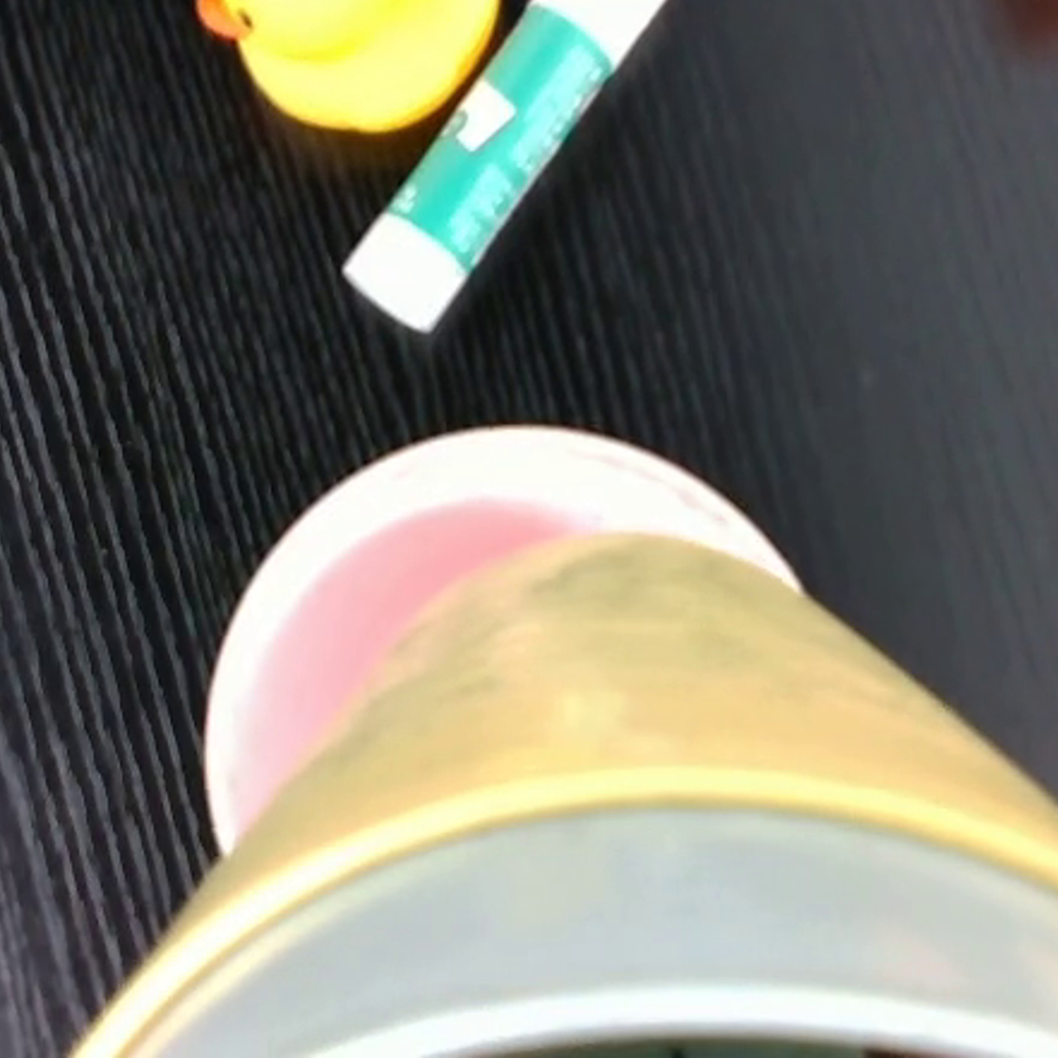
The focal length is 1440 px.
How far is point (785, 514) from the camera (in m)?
0.291
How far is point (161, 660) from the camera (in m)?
0.292
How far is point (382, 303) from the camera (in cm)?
28.9
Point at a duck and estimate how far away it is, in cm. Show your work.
Pixel: (358, 13)
Opposite edges: (202, 20), (495, 20)
Size in pixels = 495 - 202 = 293 px
Real size ~ 5.7 cm
Depth = focal length * real size / size in pixels = 1440 * 5.7 / 293 = 28.0 cm
